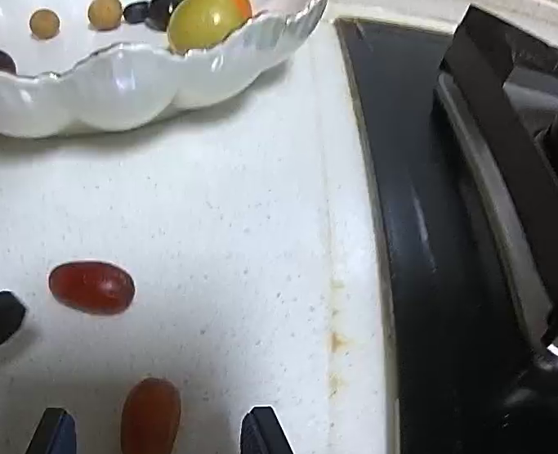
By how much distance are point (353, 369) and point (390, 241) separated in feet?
0.20

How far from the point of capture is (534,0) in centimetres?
39.3

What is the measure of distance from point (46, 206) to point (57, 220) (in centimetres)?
1.2

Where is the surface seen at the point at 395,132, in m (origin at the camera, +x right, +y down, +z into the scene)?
(0.065, -0.051, 0.266)

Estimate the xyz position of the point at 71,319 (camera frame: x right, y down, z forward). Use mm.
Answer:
(-75, 33, 169)

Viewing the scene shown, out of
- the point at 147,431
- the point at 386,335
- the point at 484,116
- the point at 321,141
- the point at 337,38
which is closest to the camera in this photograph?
the point at 147,431

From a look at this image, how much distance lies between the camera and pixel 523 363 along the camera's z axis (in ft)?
0.56

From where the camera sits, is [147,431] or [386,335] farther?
[386,335]

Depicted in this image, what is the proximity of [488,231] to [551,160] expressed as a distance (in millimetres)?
69

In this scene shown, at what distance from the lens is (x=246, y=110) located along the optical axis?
0.900ft

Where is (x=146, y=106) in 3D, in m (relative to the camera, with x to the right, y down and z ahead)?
(-0.055, -0.053, 0.210)

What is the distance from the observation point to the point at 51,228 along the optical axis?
0.660 ft

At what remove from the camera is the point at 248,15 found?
30.4 centimetres

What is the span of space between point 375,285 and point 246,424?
0.10 meters

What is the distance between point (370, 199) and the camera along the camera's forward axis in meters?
0.23

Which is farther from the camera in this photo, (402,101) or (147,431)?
(402,101)

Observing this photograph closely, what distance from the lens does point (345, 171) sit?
0.24m

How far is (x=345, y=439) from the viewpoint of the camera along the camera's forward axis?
0.489ft

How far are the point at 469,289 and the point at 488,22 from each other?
6.38 inches

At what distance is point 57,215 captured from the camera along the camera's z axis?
20.7 centimetres

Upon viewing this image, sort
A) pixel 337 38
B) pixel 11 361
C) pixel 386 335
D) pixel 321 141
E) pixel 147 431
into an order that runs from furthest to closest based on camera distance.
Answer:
1. pixel 337 38
2. pixel 321 141
3. pixel 386 335
4. pixel 11 361
5. pixel 147 431

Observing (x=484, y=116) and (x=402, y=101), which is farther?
(x=402, y=101)
